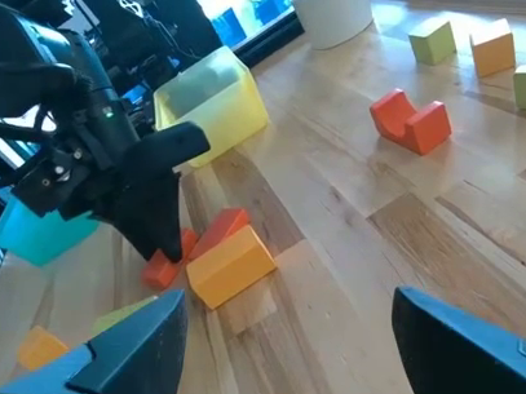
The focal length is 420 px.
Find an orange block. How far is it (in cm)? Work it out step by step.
Pixel: (418, 129)
Opposite edges: (374, 103), (449, 136)
Size in pixels = sqrt((449 - 374)**2 + (136 - 103)**2) = 82 px
Real size ~ 6.7 cm
Depth = focal length * real size / size in pixels = 420 * 6.7 / 82 = 34.3 cm
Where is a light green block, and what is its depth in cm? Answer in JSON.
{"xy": [432, 36], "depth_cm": 39.8}
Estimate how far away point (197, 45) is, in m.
1.016
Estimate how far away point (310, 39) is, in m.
0.602
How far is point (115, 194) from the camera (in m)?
0.335
